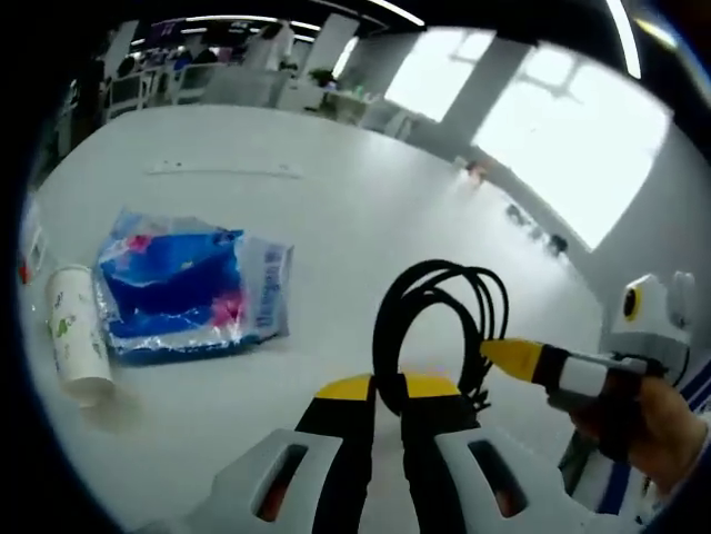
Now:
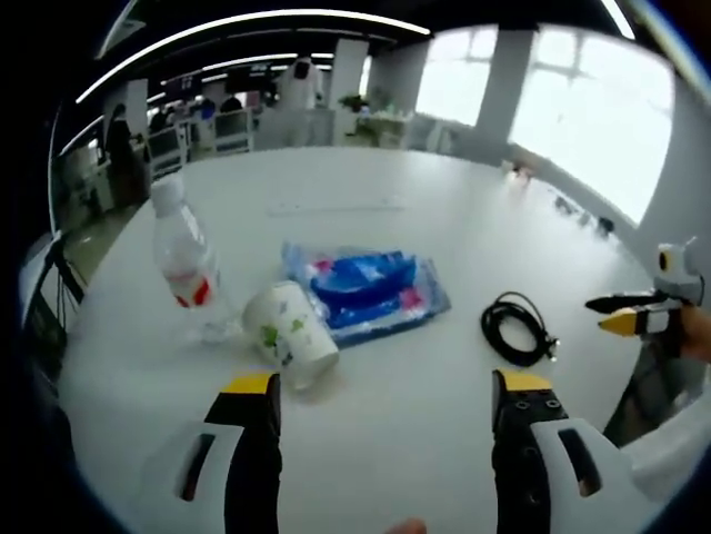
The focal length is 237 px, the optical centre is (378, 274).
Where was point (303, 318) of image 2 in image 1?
[70, 320]
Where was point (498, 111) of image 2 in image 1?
[468, 112]
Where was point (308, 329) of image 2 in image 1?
[70, 337]
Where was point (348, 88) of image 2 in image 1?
[323, 62]
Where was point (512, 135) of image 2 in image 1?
[476, 137]
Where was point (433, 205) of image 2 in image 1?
[346, 180]
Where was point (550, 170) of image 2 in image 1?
[506, 177]
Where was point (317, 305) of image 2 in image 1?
[103, 300]
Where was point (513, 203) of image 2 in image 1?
[457, 198]
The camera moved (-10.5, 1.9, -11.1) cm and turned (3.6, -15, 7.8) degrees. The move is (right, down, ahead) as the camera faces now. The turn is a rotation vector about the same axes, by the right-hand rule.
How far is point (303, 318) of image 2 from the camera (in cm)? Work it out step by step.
In image 1: (70, 320)
Lens distortion: too large to triangulate
Depth by eye ≈ 19.4 cm
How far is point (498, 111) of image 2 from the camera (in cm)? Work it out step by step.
In image 1: (468, 112)
Lens distortion: too large to triangulate
Depth by eye ≈ 209.2 cm
